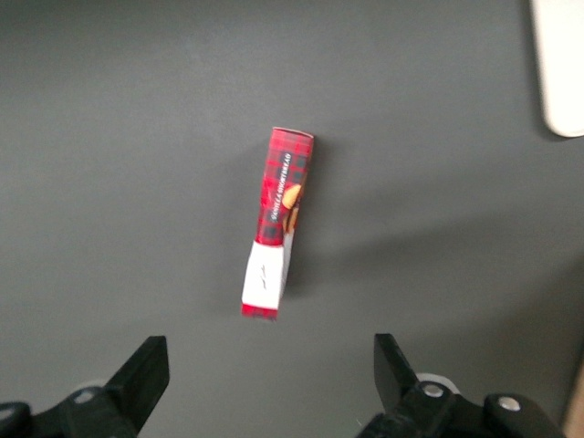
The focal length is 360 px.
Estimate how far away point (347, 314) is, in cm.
50.1
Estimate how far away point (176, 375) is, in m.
0.535
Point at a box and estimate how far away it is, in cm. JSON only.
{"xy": [278, 224], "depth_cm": 36.6}
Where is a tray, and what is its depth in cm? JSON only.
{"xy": [562, 72], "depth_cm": 41.6}
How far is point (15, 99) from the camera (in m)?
0.447
